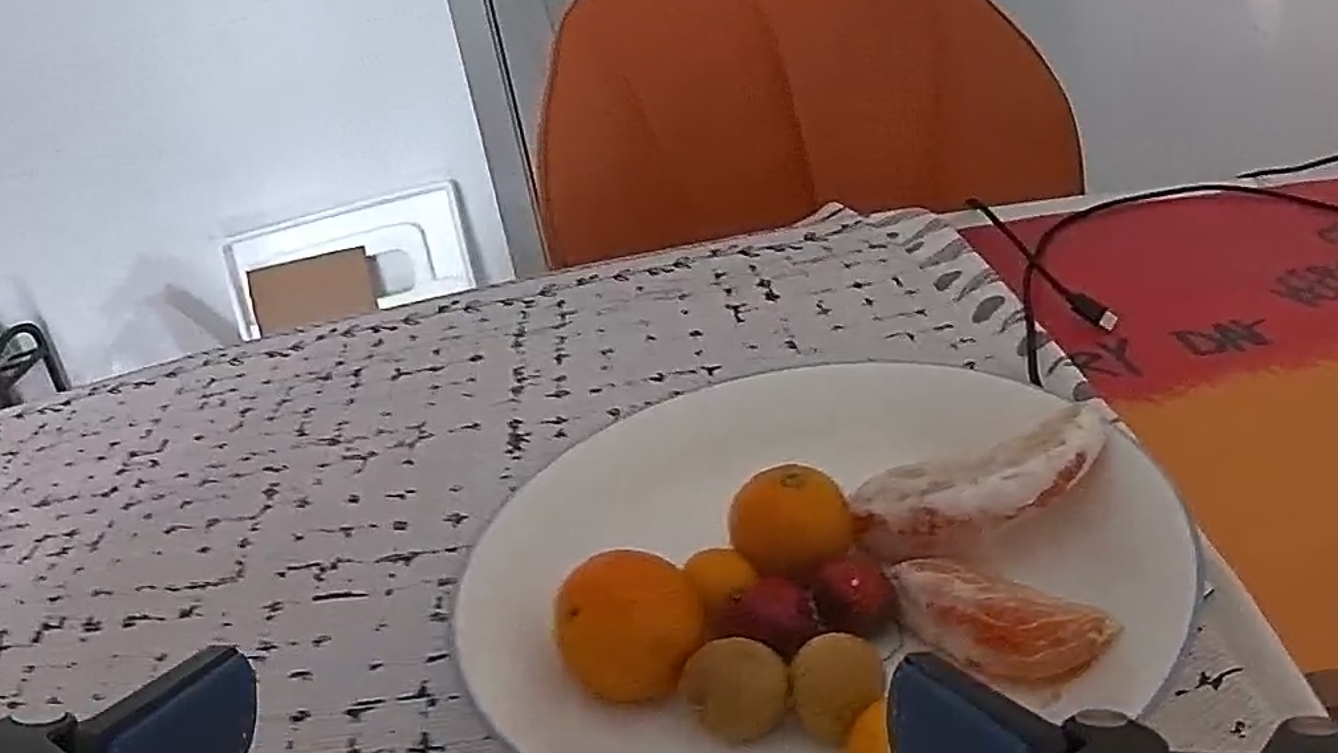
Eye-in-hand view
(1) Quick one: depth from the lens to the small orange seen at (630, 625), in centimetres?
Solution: Maybe 25.1 centimetres.
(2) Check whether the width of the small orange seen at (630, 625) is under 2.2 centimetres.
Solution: No
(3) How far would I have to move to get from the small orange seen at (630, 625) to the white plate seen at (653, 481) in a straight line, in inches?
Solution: Around 3.3 inches, point to point.
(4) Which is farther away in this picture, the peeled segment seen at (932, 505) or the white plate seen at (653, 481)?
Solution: the white plate
